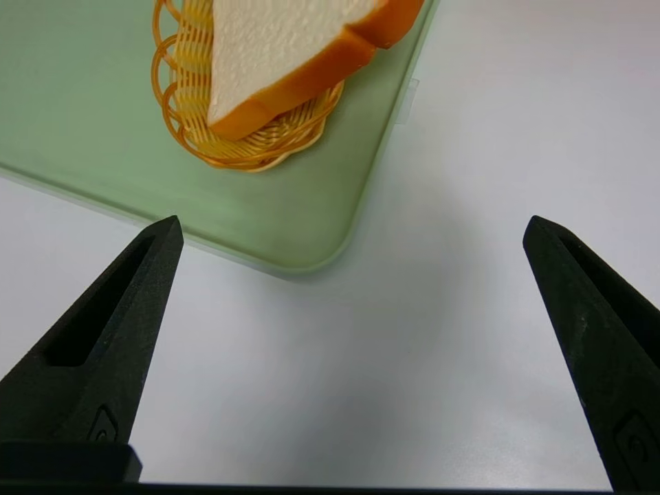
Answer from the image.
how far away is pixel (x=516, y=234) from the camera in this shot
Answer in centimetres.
~24.5 cm

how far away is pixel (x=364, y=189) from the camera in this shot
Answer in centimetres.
~26.6 cm

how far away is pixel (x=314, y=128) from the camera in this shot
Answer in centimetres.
~23.8 cm

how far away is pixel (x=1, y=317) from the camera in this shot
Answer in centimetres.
~30.0 cm

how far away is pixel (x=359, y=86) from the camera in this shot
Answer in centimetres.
~28.3 cm

